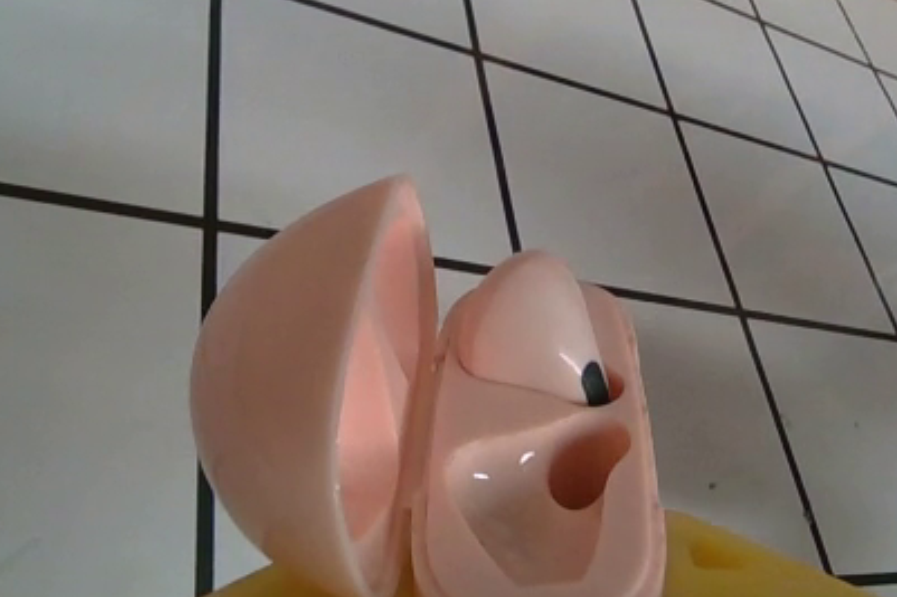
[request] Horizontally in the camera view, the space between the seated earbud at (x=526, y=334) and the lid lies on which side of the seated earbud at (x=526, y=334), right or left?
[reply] left
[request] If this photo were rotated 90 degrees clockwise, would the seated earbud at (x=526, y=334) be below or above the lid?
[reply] below
